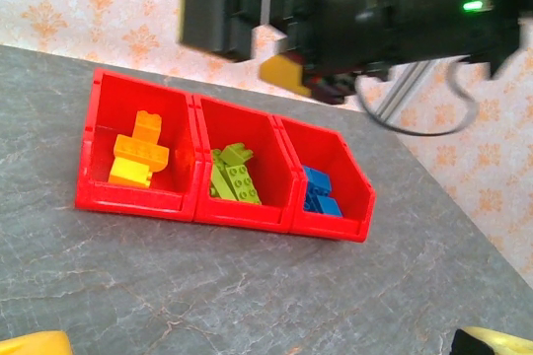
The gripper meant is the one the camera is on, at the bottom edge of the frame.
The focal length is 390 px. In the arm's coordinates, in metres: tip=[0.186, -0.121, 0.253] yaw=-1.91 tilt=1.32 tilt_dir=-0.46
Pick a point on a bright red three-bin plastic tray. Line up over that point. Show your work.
Bright red three-bin plastic tray: at (200, 123)
Spot straight below the gripper: below the picture
Offset right in the picture ≈ -0.001 m
Offset up in the picture ≈ 0.364 m
Picture right, in the arm's axes = (cos(yaw), sin(yaw)) = (cos(-1.91), sin(-1.91)) = (-0.333, -0.943)
Picture up, in the arm's axes = (-sin(yaw), cos(yaw)) = (0.943, -0.333)
Move = offset right × picture right + offset up × picture up = -0.001 × (-0.333, -0.943) + 0.364 × (0.943, -0.333) = (0.344, -0.120) m
Goal = tip + move = (0.186, -0.121) + (0.344, -0.120) = (0.530, -0.241) m
Distance to move = √(0.344² + (-0.120)²) = 0.364 m
Lined up before the move (within 0.02 m)? 0.364 ≥ 0.02, so no
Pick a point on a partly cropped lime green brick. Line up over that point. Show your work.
Partly cropped lime green brick: at (235, 155)
Spot straight below the gripper: below the picture
Offset right in the picture ≈ 0.057 m
Offset up in the picture ≈ 0.380 m
Picture right, in the arm's axes = (cos(yaw), sin(yaw)) = (cos(-1.91), sin(-1.91)) = (-0.333, -0.943)
Picture up, in the arm's axes = (-sin(yaw), cos(yaw)) = (0.943, -0.333)
Move = offset right × picture right + offset up × picture up = 0.057 × (-0.333, -0.943) + 0.380 × (0.943, -0.333) = (0.339, -0.180) m
Goal = tip + move = (0.186, -0.121) + (0.339, -0.180) = (0.525, -0.301) m
Distance to move = √(0.339² + (-0.180)²) = 0.384 m
Lined up before the move (within 0.02 m)? 0.384 ≥ 0.02, so no
